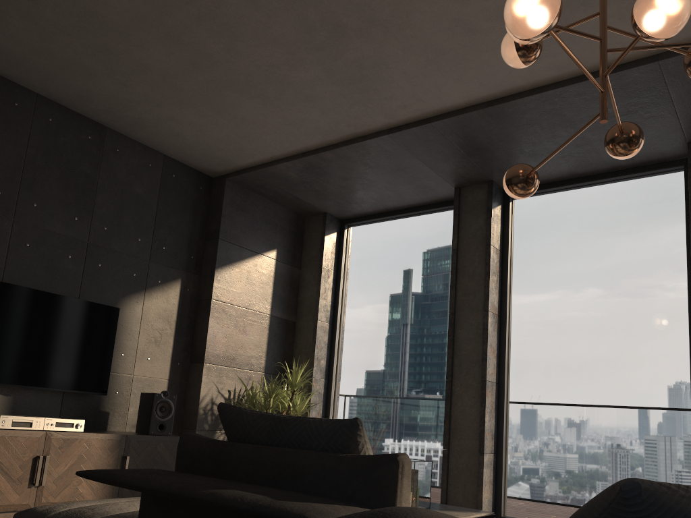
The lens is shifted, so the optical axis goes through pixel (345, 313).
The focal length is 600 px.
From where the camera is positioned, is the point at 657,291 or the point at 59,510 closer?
the point at 59,510

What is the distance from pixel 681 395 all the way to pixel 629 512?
13.3ft

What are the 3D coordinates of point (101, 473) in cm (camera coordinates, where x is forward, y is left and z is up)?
(156, 64, -42)

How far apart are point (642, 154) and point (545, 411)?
2189 millimetres

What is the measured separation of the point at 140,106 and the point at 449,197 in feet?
9.57

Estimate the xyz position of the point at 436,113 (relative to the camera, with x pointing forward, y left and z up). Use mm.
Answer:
(4408, -676, 1480)

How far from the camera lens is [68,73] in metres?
4.26

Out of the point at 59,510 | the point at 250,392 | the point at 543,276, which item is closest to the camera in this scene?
the point at 59,510

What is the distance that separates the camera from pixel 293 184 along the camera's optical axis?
229 inches

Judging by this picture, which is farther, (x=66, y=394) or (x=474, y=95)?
(x=66, y=394)

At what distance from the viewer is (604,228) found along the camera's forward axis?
4.99 metres

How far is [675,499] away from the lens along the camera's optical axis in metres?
0.93

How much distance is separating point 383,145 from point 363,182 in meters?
0.80

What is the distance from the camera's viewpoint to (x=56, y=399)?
4552mm

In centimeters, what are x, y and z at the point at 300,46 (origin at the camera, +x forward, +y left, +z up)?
(374, 28, 168)

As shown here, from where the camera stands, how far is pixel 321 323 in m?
6.33

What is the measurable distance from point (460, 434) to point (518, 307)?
1242 mm

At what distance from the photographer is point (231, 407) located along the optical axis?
1726mm

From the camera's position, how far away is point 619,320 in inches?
188

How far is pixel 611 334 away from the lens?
15.7ft

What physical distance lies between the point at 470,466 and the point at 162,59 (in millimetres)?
3886

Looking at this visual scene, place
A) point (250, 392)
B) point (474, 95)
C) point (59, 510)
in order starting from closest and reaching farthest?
point (59, 510) < point (474, 95) < point (250, 392)

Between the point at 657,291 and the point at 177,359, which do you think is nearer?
the point at 657,291
